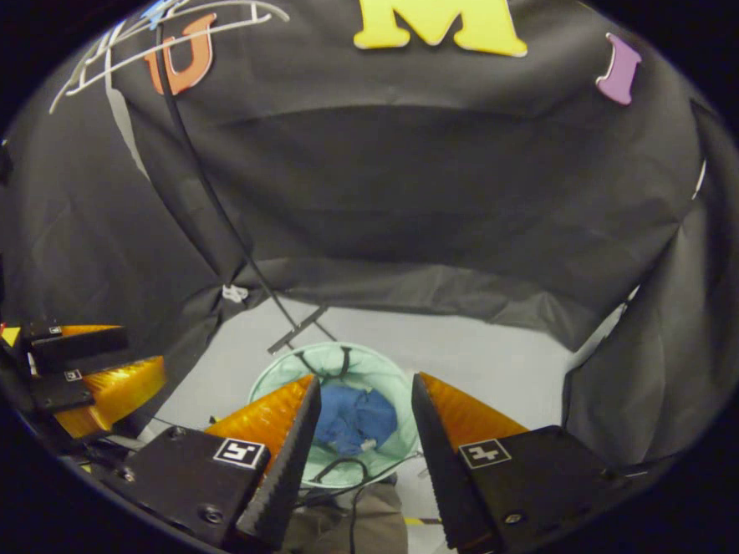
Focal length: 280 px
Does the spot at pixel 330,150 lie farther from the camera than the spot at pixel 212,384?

No.

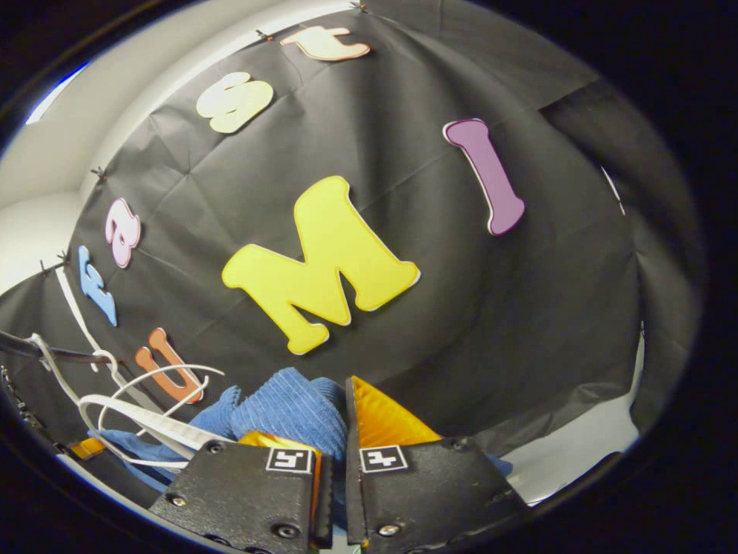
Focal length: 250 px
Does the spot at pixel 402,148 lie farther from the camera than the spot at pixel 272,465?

Yes.

